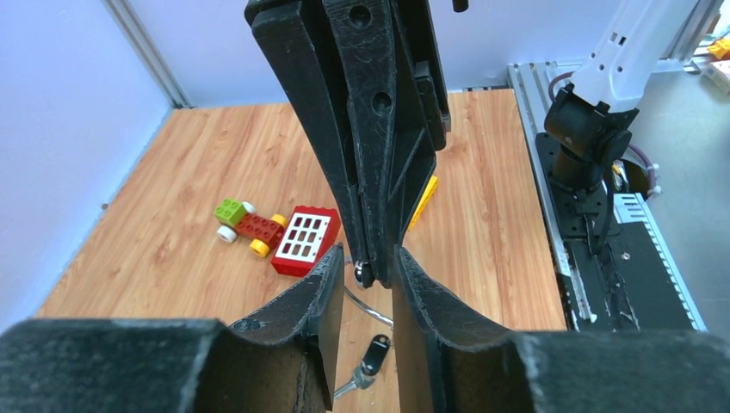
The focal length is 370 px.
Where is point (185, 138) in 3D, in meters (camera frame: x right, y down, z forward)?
(-0.369, -0.141, 0.735)

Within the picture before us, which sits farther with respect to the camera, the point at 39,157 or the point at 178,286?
the point at 39,157

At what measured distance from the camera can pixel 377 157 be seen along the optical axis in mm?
153

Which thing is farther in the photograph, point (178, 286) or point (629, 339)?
point (178, 286)

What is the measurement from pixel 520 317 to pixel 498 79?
0.52 m

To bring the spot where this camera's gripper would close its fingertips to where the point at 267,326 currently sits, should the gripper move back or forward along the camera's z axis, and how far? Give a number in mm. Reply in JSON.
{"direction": "back", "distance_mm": 76}

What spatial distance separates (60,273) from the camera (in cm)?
57.6

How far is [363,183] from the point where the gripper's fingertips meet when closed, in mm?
30

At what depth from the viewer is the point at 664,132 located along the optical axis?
0.57 meters

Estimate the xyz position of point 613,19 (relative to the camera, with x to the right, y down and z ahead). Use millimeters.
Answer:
(246, -194, 375)

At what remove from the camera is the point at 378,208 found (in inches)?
6.24

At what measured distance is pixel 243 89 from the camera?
0.82m

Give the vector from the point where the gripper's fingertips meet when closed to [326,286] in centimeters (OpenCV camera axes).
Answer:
(-1.1, 0.3, -4.8)

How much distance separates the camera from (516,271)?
1.510 ft

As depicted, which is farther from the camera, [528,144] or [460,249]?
[528,144]

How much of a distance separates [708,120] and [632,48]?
0.33m

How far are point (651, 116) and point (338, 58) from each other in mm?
642

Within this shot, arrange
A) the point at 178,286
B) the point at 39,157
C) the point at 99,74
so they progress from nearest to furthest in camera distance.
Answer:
1. the point at 178,286
2. the point at 39,157
3. the point at 99,74

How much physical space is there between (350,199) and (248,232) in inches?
15.81

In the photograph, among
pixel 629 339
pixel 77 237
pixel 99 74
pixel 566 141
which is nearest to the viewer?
pixel 629 339

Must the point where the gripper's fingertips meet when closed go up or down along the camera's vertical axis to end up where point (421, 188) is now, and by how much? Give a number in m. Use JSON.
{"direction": "up", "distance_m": 0.029}

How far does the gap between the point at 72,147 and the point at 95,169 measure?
51 millimetres

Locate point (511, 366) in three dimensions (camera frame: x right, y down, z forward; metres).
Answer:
(0.014, 0.016, 0.037)

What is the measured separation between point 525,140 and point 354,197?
0.52 m

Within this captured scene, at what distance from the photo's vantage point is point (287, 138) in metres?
0.69

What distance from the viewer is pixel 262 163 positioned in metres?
0.65

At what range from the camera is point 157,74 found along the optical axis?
2.585ft
